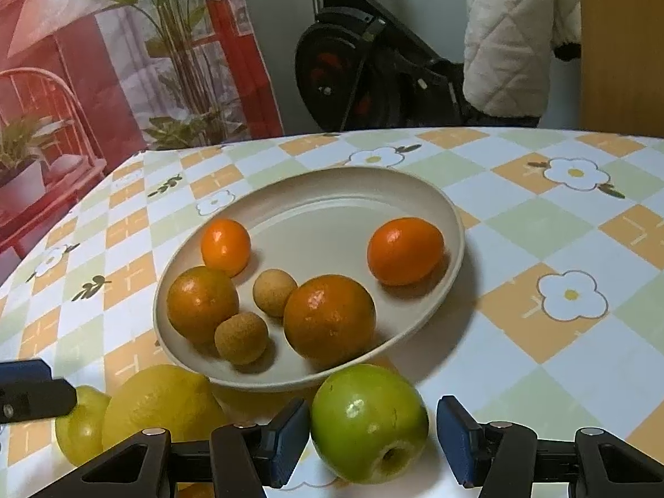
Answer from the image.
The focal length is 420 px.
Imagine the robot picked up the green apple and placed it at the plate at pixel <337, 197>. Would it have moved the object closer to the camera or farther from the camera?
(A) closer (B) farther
(B)
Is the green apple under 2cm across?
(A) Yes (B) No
(B)
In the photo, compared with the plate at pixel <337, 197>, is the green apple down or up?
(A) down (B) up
(A)
